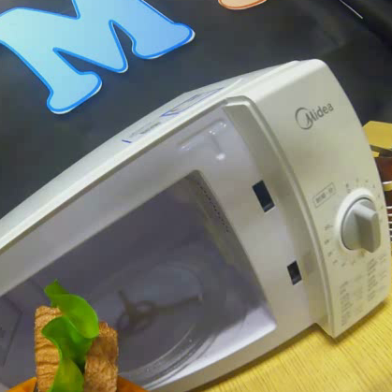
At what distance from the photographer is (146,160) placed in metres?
0.170

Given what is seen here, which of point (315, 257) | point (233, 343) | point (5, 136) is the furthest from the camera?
point (5, 136)

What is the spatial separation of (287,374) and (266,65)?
0.601m

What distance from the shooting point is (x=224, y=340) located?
0.254 m

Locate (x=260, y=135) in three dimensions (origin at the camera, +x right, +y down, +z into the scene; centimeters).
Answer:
(3.9, -3.9, 16.7)

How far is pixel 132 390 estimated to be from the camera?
10.6 centimetres

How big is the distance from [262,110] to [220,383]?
26.7 centimetres

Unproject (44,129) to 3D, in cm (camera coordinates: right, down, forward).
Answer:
(-24.8, -14.2, 46.3)

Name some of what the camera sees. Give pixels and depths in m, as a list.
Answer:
- white microwave [312, 182]: 0.171 m

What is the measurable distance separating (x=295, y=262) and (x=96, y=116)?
420 millimetres

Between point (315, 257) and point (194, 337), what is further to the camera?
point (194, 337)

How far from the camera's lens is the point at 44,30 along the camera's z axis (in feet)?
1.449

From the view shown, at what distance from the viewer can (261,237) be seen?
207mm

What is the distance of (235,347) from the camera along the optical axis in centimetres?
24.0

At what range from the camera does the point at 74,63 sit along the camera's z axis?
18.47 inches

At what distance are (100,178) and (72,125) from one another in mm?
375

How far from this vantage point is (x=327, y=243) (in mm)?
187

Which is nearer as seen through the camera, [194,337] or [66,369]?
[66,369]
